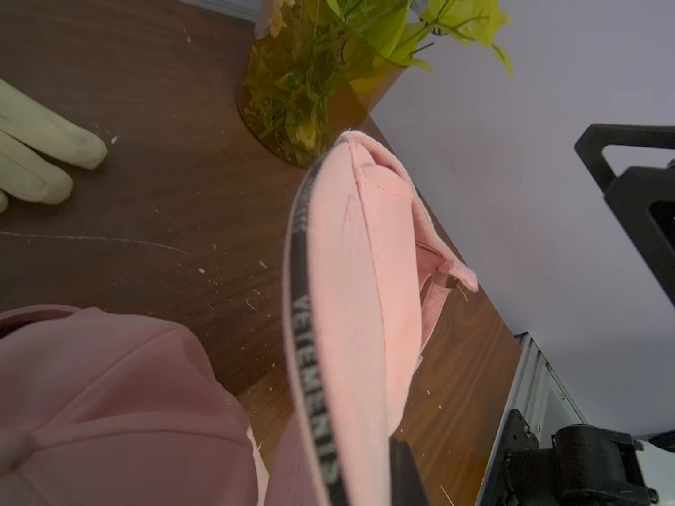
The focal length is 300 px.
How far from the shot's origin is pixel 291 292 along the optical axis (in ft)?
0.212

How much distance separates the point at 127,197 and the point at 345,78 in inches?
9.38

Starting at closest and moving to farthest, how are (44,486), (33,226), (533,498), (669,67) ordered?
(44,486) → (33,226) → (533,498) → (669,67)

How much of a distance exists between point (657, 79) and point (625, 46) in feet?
0.191

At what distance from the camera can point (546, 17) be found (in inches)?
16.83

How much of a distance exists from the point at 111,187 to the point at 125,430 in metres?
0.223

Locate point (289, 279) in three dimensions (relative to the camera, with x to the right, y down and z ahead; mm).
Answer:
(-10, 6, 66)

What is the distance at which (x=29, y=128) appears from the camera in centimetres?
25.8

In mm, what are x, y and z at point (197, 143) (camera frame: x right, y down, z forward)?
(-146, -107, 350)

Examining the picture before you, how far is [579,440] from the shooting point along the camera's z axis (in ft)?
0.944

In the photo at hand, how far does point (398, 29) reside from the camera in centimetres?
30.8

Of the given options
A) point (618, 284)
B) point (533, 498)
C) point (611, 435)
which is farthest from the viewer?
point (618, 284)

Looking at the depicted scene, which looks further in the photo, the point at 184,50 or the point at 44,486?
the point at 184,50

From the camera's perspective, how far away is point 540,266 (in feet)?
1.677

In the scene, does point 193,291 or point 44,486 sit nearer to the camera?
point 44,486

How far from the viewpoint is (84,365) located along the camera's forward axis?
0.130 m

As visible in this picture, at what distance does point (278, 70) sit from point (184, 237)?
0.656 feet

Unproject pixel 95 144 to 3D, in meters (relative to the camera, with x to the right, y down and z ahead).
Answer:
(-0.192, -0.080, 0.275)

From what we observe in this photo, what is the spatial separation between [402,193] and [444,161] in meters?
0.491

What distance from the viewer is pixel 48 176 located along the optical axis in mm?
247

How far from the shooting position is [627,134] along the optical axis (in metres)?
0.163

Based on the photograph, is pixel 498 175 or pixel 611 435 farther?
pixel 498 175

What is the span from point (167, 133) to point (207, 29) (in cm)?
20.3
